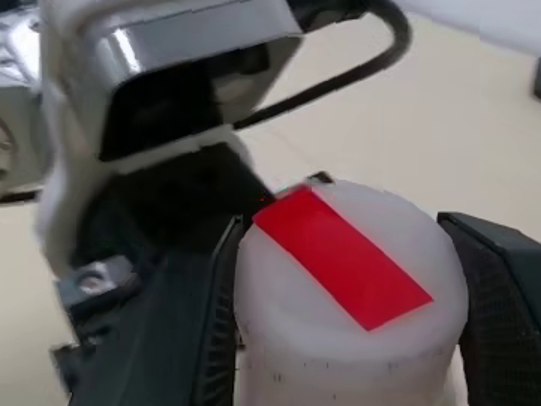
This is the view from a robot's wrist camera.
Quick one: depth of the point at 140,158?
approximately 148 millimeters
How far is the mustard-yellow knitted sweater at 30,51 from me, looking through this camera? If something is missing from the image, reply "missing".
missing
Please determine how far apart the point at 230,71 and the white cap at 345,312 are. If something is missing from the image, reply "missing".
approximately 57 millimeters
